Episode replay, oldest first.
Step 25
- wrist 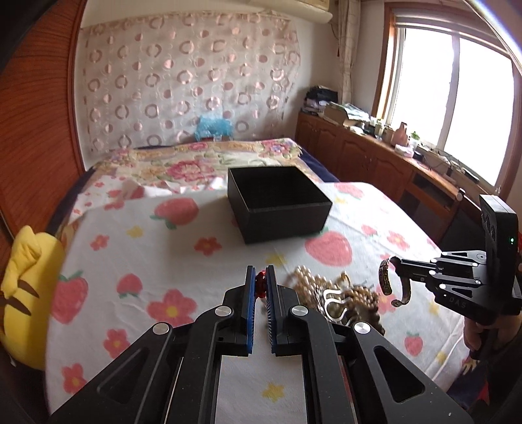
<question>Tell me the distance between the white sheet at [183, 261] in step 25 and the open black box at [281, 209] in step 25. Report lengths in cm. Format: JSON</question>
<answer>{"result_cm": 14.1}</answer>
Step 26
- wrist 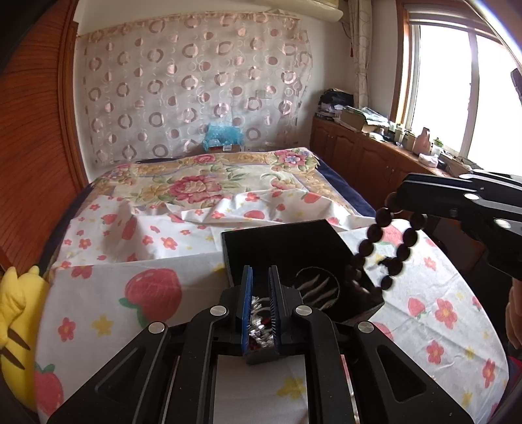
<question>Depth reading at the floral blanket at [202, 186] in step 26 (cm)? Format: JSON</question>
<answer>{"result_cm": 97.6}</answer>
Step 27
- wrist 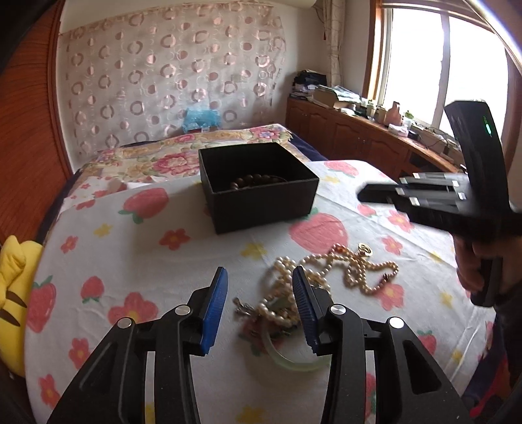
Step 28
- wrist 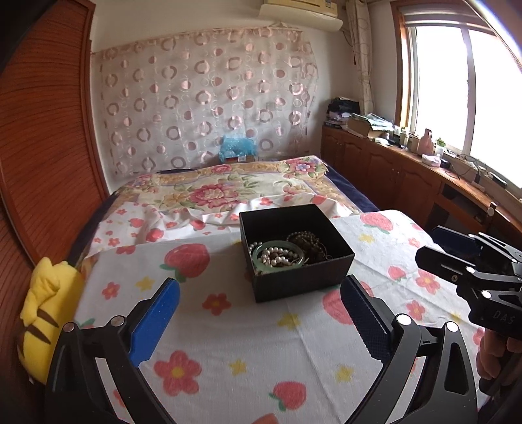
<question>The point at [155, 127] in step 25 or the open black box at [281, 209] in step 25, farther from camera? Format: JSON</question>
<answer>{"result": "point at [155, 127] in step 25"}</answer>
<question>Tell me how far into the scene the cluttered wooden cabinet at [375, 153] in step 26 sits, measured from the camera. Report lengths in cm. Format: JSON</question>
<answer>{"result_cm": 130.3}</answer>
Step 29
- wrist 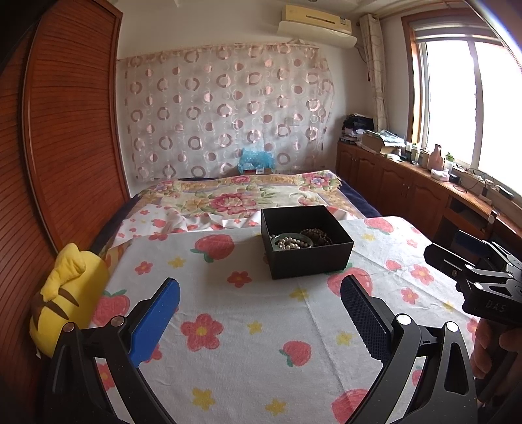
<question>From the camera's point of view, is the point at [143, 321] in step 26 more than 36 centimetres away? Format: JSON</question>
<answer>{"result": false}</answer>
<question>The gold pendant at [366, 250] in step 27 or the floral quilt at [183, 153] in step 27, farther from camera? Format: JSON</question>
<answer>{"result": "floral quilt"}</answer>
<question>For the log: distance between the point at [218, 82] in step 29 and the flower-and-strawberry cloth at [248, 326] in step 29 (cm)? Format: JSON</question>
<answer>{"result_cm": 212.2}</answer>
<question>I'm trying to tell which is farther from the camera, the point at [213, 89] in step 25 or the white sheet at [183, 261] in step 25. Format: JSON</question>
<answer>{"result": "point at [213, 89] in step 25"}</answer>
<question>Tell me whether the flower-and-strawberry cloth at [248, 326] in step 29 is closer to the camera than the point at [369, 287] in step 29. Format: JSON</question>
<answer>{"result": true}</answer>
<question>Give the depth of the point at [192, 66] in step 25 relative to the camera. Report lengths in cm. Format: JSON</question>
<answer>{"result_cm": 141.3}</answer>
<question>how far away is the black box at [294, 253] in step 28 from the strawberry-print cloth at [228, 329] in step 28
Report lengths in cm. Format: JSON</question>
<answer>{"result_cm": 14.3}</answer>
